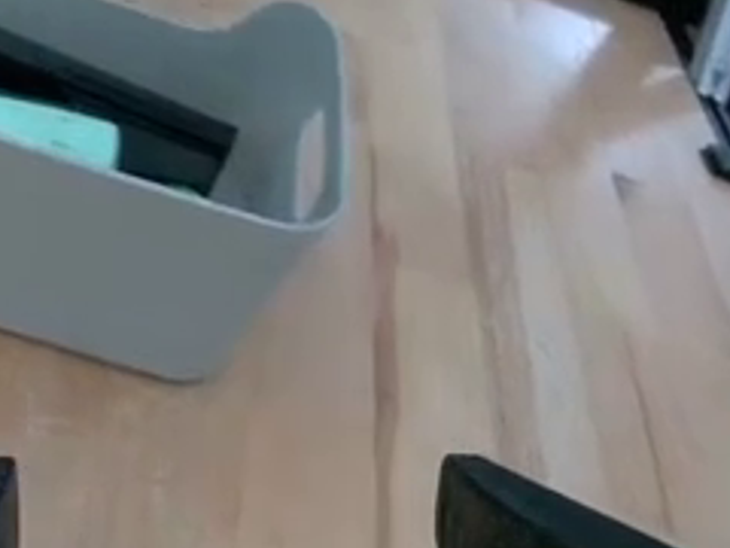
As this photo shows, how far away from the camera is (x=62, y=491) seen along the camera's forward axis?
10.90 inches

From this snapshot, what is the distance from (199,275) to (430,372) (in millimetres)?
133

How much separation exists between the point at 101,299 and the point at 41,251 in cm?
2.5

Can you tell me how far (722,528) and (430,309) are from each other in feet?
0.440

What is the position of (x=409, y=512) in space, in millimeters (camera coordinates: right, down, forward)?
(13, 80, 336)

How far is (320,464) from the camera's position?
0.333 meters

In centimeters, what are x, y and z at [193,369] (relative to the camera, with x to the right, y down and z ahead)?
(-5.7, 3.1, 31.9)

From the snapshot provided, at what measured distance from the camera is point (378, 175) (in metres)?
0.475

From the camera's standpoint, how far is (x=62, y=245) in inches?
10.84

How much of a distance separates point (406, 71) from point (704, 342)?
0.204m

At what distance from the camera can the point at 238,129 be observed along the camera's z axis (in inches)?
15.61

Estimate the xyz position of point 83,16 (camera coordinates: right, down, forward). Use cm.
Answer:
(-10.8, -10.0, 37.0)

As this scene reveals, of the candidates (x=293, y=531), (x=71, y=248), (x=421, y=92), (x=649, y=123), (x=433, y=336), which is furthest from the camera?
(x=649, y=123)

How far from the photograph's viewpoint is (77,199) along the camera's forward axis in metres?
0.263

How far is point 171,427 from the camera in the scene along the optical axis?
0.313m

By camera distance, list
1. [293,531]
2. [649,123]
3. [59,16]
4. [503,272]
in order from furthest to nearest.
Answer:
[649,123], [503,272], [59,16], [293,531]

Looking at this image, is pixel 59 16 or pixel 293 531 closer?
pixel 293 531

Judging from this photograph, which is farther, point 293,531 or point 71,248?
point 293,531

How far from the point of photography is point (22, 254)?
279 mm

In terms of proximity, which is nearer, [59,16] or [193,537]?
[193,537]

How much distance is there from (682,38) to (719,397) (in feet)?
1.247

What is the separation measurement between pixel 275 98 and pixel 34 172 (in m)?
0.139

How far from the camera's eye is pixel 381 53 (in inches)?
22.16
